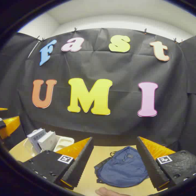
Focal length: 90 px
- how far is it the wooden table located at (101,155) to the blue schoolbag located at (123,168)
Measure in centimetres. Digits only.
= 24.4
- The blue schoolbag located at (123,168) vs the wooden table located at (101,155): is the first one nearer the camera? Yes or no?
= Yes
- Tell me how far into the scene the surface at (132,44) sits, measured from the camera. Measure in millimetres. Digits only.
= 640
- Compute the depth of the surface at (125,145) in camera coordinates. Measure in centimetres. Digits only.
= 64.6
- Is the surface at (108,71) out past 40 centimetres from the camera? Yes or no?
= Yes
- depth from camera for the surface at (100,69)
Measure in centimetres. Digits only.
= 67.1
